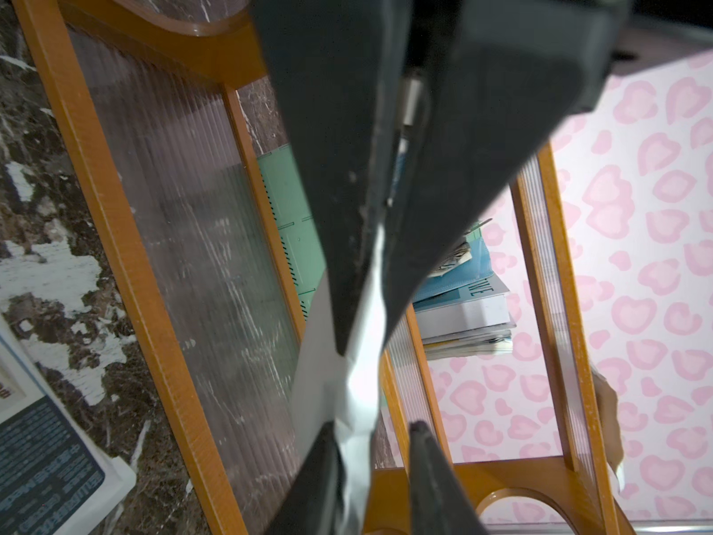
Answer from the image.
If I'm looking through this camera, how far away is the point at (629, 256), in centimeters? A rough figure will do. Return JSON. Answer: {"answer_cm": 51}
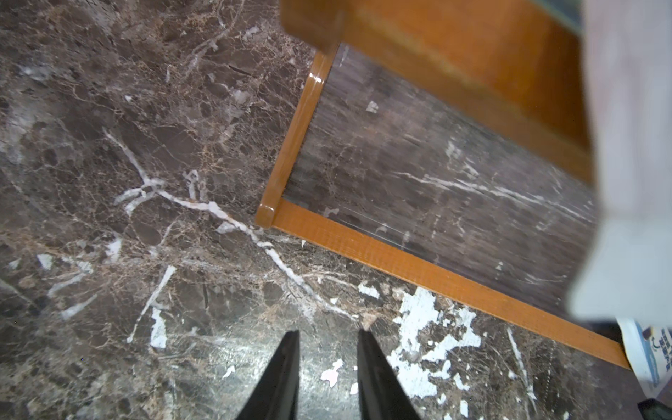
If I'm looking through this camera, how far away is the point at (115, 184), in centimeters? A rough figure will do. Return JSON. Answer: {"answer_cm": 16}
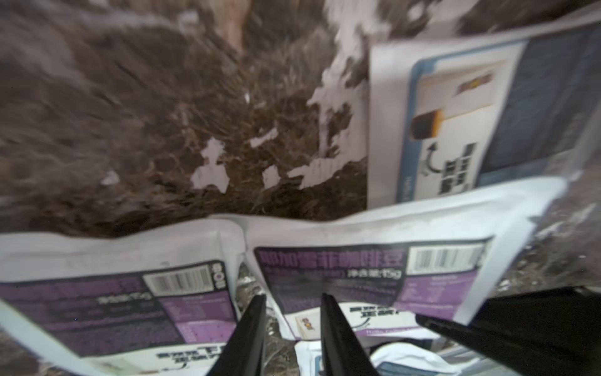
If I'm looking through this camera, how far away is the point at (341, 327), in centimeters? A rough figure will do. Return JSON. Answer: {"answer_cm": 7}
